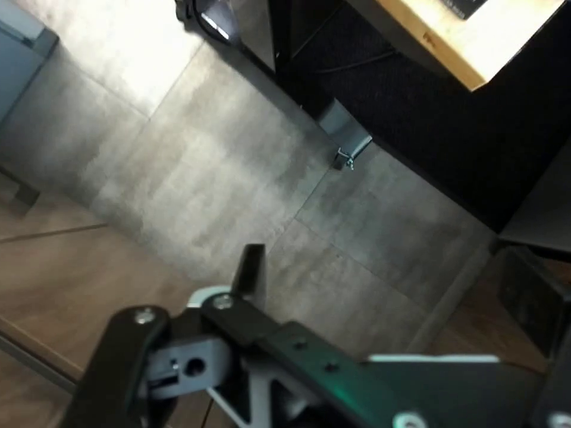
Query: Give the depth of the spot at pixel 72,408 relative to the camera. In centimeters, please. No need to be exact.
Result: 8
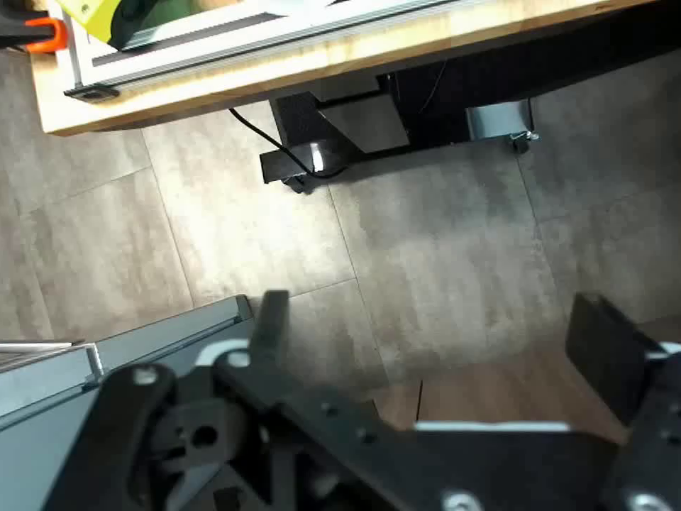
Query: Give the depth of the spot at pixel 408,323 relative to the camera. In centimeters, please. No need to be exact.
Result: 131
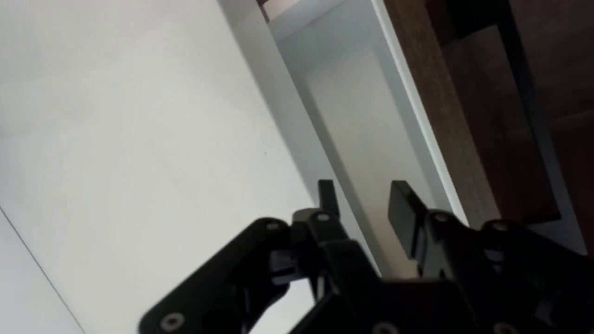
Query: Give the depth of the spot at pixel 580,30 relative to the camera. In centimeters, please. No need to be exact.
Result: 78
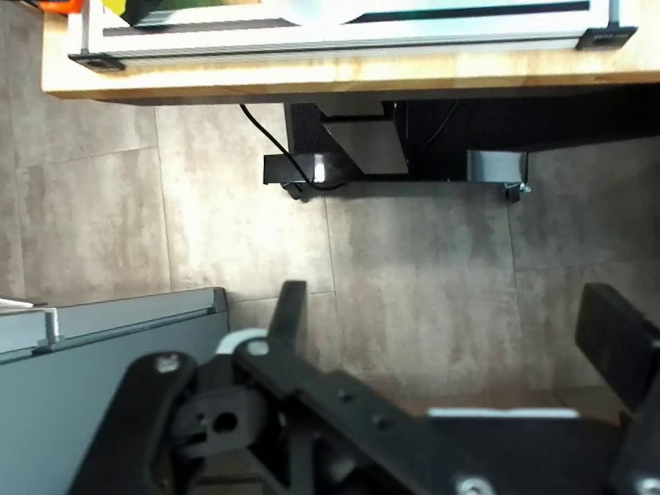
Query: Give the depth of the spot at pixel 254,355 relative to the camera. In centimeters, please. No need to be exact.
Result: 11
